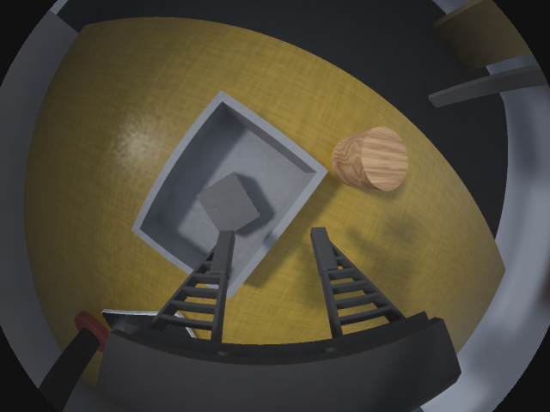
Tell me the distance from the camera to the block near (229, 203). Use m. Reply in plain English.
Estimated at 0.148 meters.
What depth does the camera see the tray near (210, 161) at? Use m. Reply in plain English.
0.160 meters.
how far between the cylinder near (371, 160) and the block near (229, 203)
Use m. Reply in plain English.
Approximately 0.118 meters.
